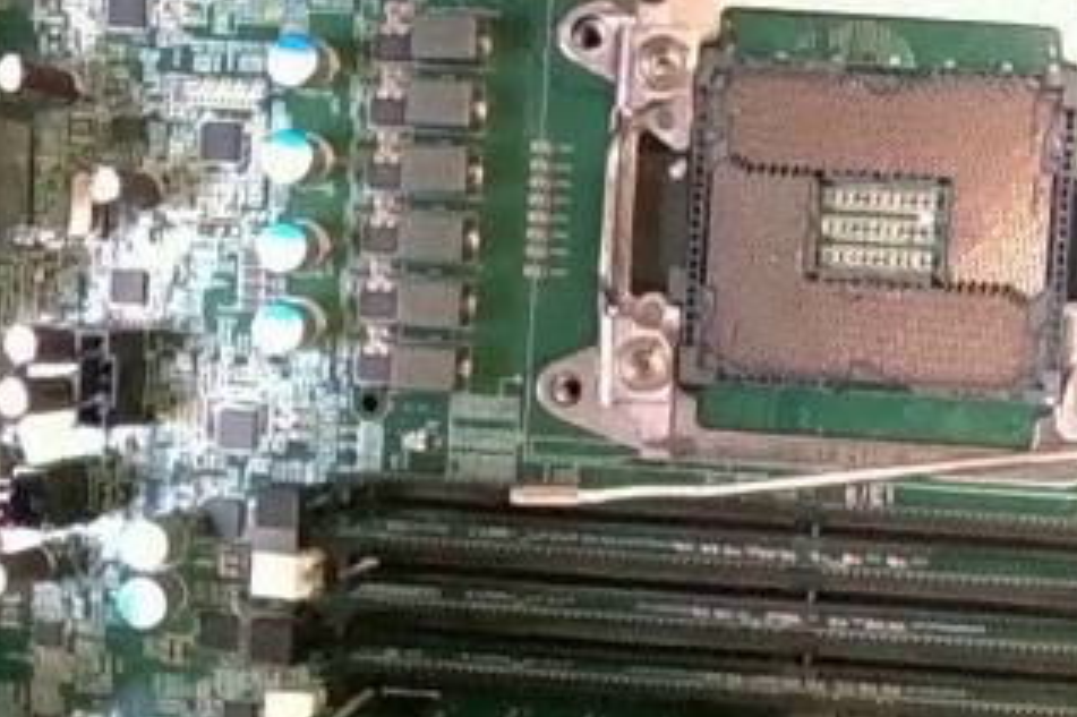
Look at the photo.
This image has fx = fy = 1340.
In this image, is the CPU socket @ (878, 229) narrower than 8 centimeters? Yes.
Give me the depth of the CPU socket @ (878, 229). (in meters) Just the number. 0.209
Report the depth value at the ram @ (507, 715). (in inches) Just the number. 7.9
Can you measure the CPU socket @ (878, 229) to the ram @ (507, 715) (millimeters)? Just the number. 93
